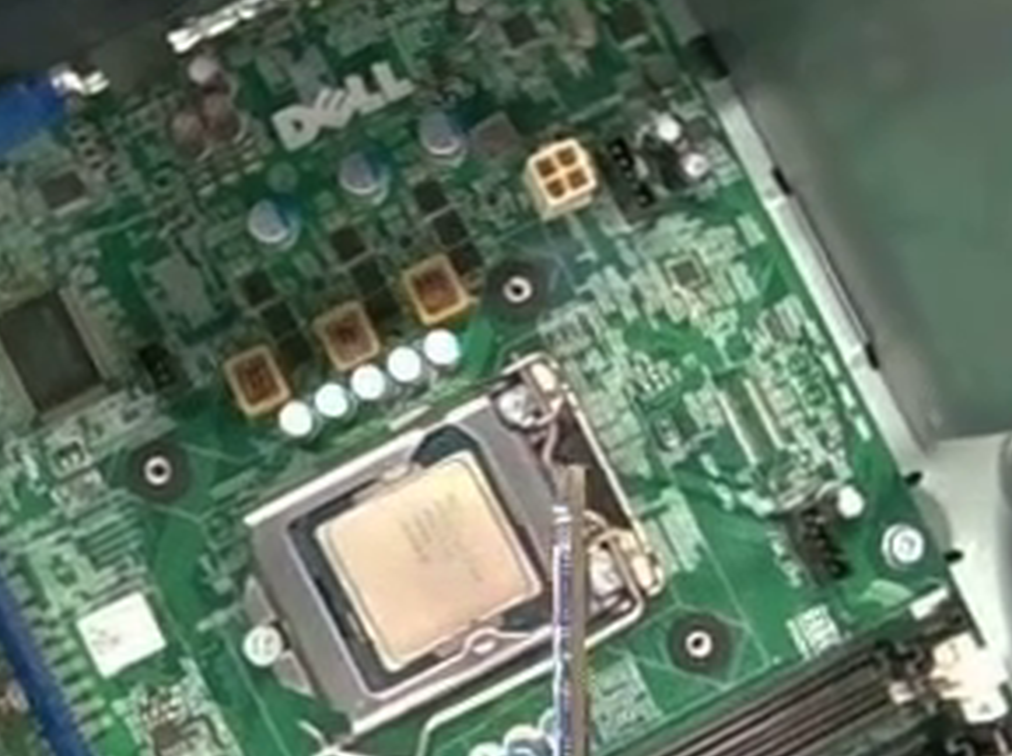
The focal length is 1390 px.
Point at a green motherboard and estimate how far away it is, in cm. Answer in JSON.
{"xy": [145, 435], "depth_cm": 25.9}
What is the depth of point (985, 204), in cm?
20.4
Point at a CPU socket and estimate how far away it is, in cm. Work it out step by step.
Location: (400, 565)
Opposite edges: (290, 640), (610, 475)
Span in pixels = √((610 − 290)² + (640 − 475)²) = 360 px
Real span ≈ 6.7 cm
Distance from the camera = focal length × real span / span in pixels = 1390 × 6.7 / 360 = 25.9 cm
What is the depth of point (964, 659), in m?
0.258
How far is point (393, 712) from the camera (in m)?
0.255
